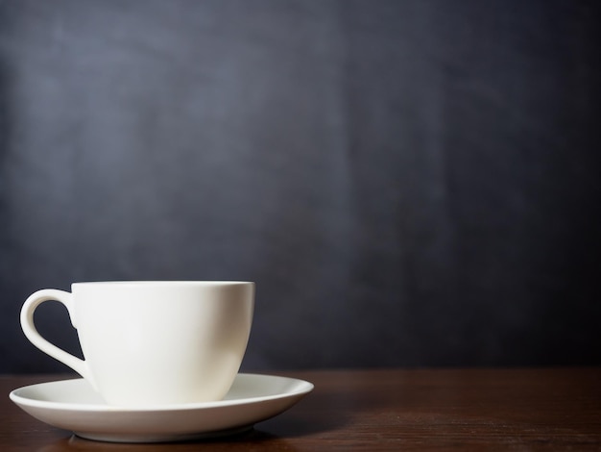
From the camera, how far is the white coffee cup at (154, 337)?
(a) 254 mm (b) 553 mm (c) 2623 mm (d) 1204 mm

(b) 553 mm

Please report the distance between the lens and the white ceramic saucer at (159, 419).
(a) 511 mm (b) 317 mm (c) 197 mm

(a) 511 mm

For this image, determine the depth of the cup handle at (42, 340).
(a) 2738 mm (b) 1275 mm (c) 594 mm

(c) 594 mm

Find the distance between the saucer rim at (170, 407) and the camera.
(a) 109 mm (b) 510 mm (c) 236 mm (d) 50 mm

(b) 510 mm

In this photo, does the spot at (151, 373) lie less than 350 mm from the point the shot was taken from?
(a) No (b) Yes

(a) No

